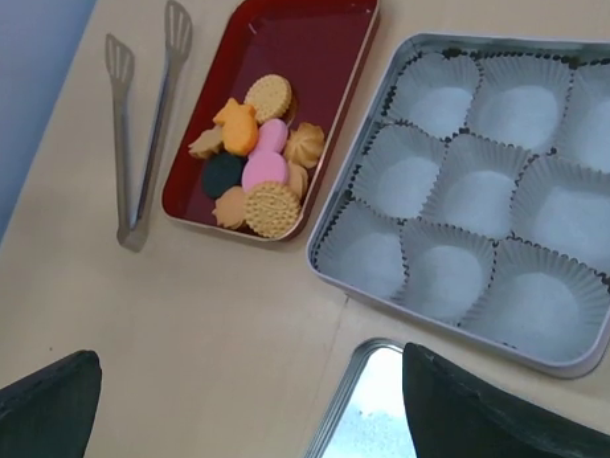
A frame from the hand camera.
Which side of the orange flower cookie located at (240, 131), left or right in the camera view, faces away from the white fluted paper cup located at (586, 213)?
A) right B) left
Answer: B) left
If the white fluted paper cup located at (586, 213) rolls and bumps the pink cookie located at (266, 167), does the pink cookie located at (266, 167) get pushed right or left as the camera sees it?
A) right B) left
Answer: B) left
